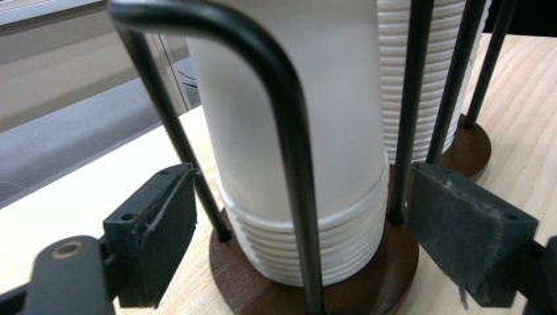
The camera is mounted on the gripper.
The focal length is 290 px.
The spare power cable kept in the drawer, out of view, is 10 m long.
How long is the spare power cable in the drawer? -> The spare power cable is 10 m long.
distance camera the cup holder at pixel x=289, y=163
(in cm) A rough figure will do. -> 6 cm
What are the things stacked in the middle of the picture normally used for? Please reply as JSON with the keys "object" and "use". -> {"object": "cups", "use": "holding drinks"}
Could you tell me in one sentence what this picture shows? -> Two stacks of white cups stand in black wire holders with round dark brown bases on a light wooden surface, with dark gripper fingers on either side of the nearer one.
